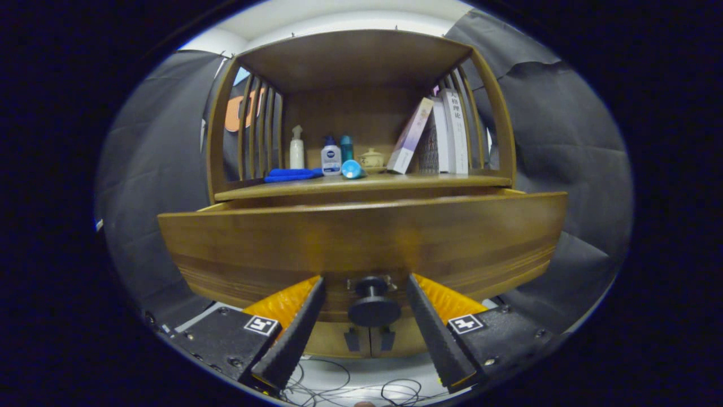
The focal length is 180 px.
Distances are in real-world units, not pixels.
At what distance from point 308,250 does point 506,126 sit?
1.260ft

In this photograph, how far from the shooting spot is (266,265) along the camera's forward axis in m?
0.135

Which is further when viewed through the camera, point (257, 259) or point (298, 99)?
point (298, 99)

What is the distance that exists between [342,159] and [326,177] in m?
0.132

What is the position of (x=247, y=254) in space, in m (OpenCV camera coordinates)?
(-0.107, 0.049, 0.131)

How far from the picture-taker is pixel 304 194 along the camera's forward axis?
25.9 centimetres

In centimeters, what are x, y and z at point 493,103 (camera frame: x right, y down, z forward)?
(25.8, -23.9, 23.7)

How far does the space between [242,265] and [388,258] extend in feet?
0.451

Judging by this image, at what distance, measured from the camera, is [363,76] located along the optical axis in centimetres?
43.0

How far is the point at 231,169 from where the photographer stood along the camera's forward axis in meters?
0.871

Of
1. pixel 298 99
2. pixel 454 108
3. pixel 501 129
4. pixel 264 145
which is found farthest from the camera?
pixel 298 99

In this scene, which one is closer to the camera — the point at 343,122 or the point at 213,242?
the point at 213,242

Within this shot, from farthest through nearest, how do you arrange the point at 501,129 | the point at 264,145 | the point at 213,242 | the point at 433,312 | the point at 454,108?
1. the point at 264,145
2. the point at 454,108
3. the point at 501,129
4. the point at 213,242
5. the point at 433,312

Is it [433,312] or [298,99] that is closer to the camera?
[433,312]

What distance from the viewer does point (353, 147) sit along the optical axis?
22.33 inches

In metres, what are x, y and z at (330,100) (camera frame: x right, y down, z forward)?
(-0.127, -0.421, 0.522)

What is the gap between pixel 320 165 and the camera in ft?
1.900

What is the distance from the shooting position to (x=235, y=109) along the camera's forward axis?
0.717m

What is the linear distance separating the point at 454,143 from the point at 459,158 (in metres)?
0.044

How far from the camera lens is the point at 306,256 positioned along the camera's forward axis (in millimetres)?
133

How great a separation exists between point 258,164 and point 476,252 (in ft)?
1.674

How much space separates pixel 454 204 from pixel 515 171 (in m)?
0.249

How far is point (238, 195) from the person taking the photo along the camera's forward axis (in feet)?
0.800
